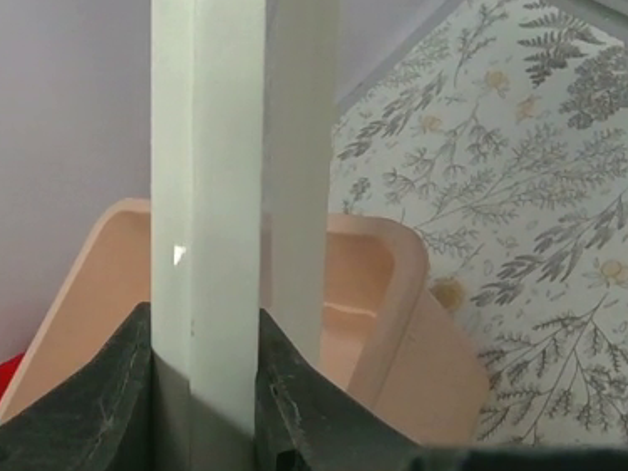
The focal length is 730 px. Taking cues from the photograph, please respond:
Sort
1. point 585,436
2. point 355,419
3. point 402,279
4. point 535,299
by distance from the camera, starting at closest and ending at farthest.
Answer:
1. point 355,419
2. point 402,279
3. point 585,436
4. point 535,299

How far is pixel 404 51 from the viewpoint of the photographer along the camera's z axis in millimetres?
672

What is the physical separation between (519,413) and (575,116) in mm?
210

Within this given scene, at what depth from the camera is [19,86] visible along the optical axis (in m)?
0.562

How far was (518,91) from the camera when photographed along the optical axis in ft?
1.843

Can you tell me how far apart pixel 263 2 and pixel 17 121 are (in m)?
0.540

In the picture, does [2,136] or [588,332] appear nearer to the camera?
[588,332]

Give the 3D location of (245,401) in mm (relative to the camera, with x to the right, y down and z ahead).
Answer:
(-10, 24, 104)

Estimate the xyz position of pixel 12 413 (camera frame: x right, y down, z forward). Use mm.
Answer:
(-209, 124, 478)

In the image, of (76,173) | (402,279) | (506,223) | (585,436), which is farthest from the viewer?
(76,173)

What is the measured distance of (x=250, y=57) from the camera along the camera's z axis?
0.326ft

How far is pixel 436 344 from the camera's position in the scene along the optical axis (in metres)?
0.393

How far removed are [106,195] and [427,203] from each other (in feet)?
0.958

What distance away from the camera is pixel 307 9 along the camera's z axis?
159 mm

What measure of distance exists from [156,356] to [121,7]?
1.694ft

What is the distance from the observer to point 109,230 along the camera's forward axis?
53.3 cm

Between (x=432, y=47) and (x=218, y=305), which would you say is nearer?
(x=218, y=305)

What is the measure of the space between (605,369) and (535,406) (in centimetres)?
4.3

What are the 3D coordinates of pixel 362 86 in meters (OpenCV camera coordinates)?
(0.042, -0.137, 0.680)

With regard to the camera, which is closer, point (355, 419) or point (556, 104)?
point (355, 419)

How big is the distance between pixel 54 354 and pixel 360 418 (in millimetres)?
467

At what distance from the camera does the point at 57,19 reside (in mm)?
547

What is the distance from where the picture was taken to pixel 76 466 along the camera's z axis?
0.066 metres
